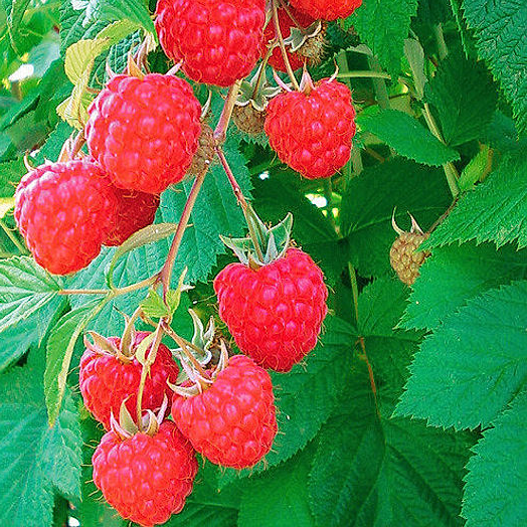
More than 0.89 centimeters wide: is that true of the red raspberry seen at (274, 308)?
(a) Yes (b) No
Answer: (a)
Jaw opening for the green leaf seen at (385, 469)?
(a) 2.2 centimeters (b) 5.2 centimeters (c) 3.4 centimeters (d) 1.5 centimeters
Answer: (c)
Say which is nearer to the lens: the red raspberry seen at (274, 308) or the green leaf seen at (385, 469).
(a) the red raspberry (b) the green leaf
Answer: (a)
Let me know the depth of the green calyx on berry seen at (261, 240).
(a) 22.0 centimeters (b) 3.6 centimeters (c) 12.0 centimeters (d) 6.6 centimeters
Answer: (a)
